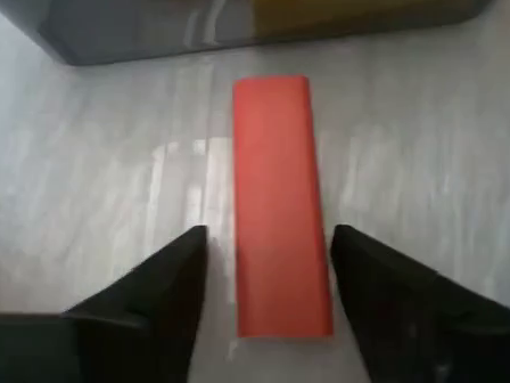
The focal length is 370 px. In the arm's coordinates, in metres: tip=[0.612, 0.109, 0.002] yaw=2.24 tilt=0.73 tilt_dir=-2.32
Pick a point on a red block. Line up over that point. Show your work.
Red block: at (280, 202)
Spot straight below the gripper: (260, 245)
Offset right in the picture ≈ 0.007 m
Offset up in the picture ≈ 0.007 m
Picture right, in the arm's axes = (cos(yaw), sin(yaw)) = (cos(2.24), sin(2.24)) = (-0.620, 0.784)
Picture up, in the arm's axes = (-sin(yaw), cos(yaw)) = (-0.784, -0.620)
Move = offset right · picture right + offset up · picture up = 0.007 · (-0.620, 0.784) + 0.007 · (-0.784, -0.620) = (-0.010, 0.001) m
Goal = tip + move = (0.612, 0.109) + (-0.010, 0.001) = (0.602, 0.110) m
Distance to move = √((-0.010)² + 0.001²) = 0.010 m
Lined up to begin with (within 0.02 m)? 0.010 < 0.02, so yes
